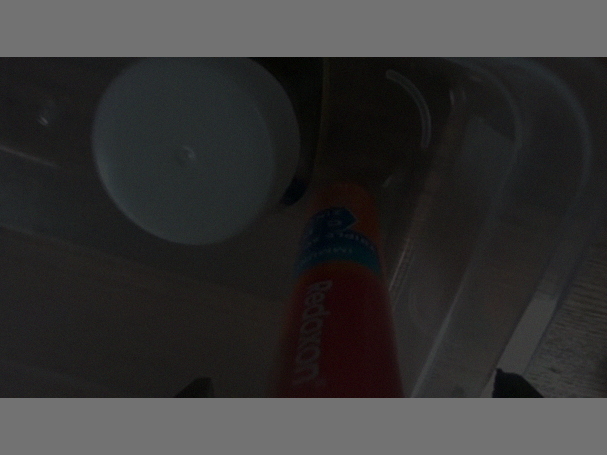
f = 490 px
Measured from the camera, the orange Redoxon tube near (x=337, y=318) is 4 inches away.
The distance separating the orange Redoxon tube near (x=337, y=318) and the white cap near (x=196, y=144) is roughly 2 inches.
